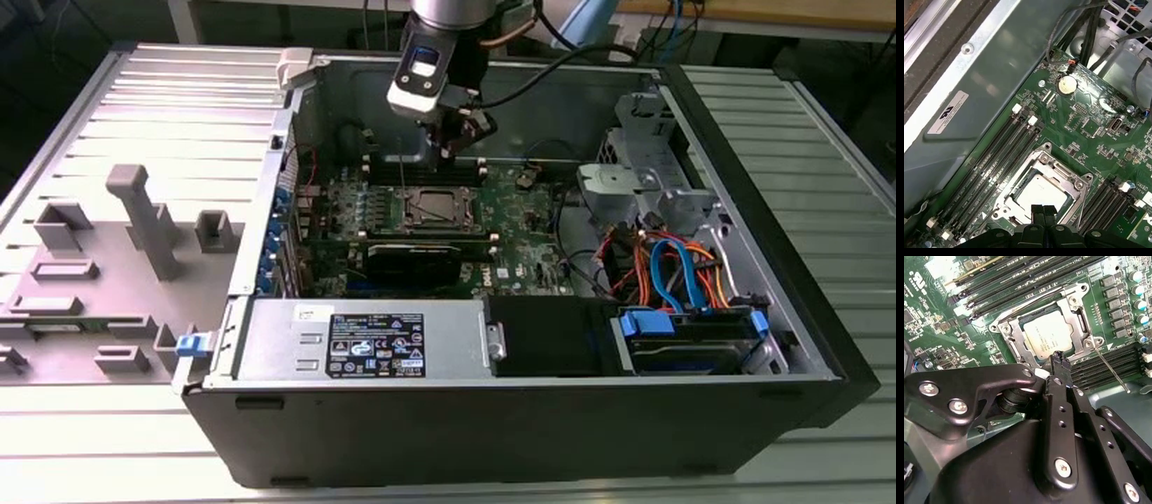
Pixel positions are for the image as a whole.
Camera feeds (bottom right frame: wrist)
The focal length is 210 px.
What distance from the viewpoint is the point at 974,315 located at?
7.83 inches

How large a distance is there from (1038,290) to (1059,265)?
1.06 inches

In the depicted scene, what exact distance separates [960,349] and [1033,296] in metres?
0.095

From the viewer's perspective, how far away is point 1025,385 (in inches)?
4.29

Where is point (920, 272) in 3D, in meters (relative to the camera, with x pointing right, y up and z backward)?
(-0.094, 0.095, -0.184)

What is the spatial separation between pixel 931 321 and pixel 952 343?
2.8 cm

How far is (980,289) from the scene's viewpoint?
0.186 meters

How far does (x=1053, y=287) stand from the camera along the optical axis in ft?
0.601

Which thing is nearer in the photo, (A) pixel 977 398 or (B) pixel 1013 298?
(A) pixel 977 398

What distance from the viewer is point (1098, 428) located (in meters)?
0.090

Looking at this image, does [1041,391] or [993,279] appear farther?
[993,279]

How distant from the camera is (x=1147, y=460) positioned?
89mm

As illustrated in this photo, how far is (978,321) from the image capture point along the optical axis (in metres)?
0.205

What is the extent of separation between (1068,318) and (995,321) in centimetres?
7.1

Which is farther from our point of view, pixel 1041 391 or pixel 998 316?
pixel 998 316

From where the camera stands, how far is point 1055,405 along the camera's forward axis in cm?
9.5

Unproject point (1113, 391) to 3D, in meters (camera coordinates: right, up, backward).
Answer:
(0.102, -0.014, -0.238)
